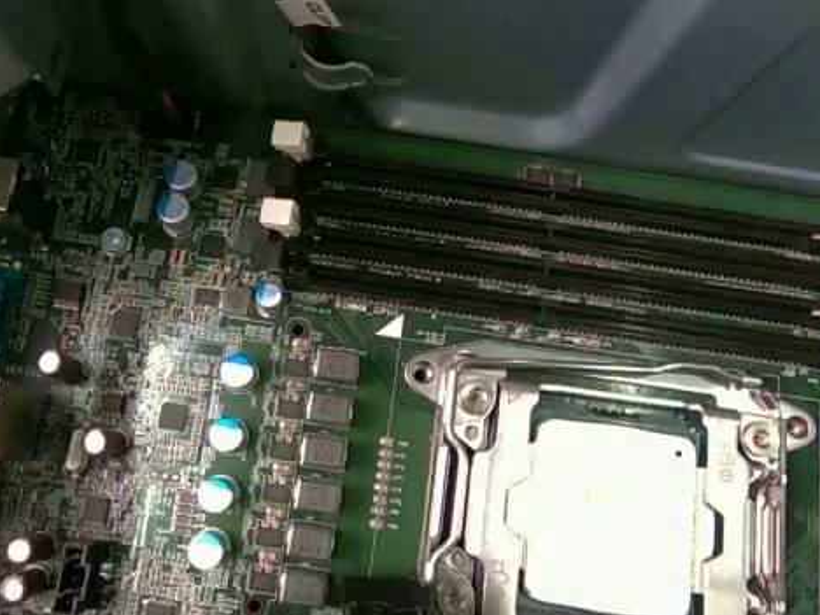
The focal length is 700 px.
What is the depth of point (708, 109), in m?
0.16
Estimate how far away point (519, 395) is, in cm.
16.5
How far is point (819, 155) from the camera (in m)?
0.17
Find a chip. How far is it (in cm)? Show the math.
Location: (309, 542)
Edge pixels: (286, 538), (333, 545)
Span in the image = √((333 − 286)² + (545 − 538)²) = 48 px
Physical span ≈ 1.1 cm
Distance = focal length × physical span / span in the image = 700 × 1.1 / 48 = 16.0 cm
